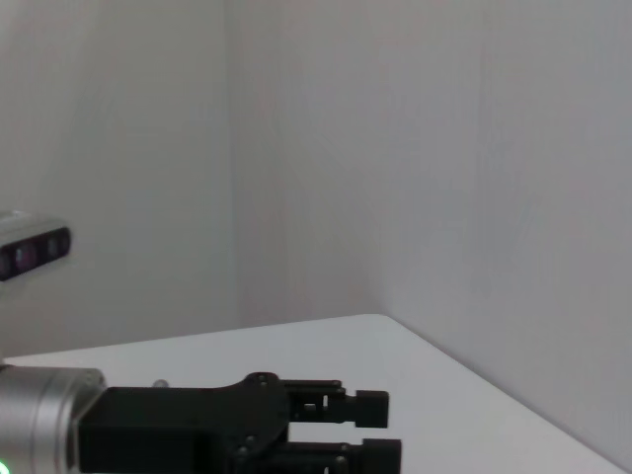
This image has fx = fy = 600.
The 3D distance between the pale wall at x=444, y=148 and the spot at x=216, y=87 comes to 36.0 in.
Looking through the camera, the spot at x=304, y=68 is about 38.3 in away.
The photo places the spot at x=397, y=119 at a depth of 28.5 in.
From where the picture was taken, the pale wall at x=444, y=148 is about 25.2 in away.
In this photo, of the spot at x=601, y=43 and the spot at x=83, y=322, the one closer to the camera is the spot at x=601, y=43.
The spot at x=189, y=318 lies at roughly 58.7 in from the camera.
